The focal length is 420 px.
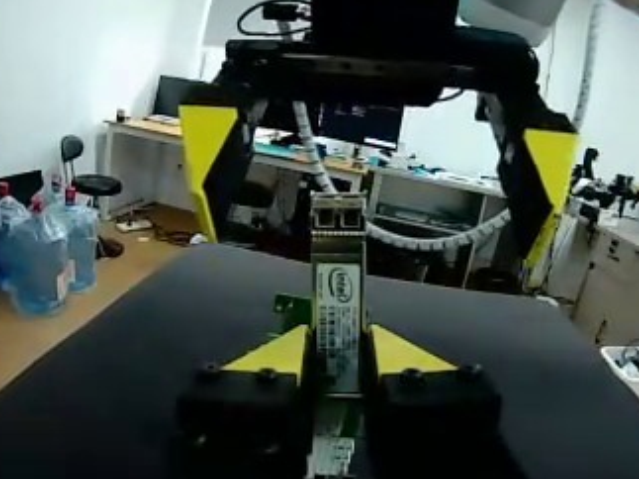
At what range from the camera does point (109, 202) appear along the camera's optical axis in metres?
2.822

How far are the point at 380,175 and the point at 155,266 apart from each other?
1534 millimetres

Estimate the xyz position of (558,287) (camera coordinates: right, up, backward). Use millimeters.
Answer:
(1455, -347, -2255)

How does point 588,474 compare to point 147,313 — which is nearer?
point 588,474

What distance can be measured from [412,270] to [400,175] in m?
0.609

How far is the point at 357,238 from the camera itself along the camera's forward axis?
11.3cm

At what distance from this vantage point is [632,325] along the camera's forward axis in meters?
1.606

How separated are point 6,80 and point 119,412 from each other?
2162 millimetres

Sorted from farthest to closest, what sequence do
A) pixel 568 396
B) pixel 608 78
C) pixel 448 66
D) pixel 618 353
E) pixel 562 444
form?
pixel 608 78, pixel 618 353, pixel 568 396, pixel 562 444, pixel 448 66

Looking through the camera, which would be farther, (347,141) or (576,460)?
(347,141)

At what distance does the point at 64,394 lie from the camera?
1.010 ft

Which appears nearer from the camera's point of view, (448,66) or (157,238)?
(448,66)

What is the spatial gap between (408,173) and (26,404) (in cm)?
246.5

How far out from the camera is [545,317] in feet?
2.140

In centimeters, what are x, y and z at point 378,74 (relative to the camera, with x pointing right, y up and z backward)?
(2.6, 7.2, -17.2)

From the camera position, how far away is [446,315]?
2.059ft

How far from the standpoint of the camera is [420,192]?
285.7cm

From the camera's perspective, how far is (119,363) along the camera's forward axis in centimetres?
37.8

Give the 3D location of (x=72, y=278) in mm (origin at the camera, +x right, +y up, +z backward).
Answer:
(-1167, -224, -1727)

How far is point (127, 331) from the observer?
431 millimetres

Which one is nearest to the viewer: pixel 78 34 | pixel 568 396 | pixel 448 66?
pixel 448 66

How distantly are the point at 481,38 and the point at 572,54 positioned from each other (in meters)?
3.290

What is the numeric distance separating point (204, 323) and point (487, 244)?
8.922 feet
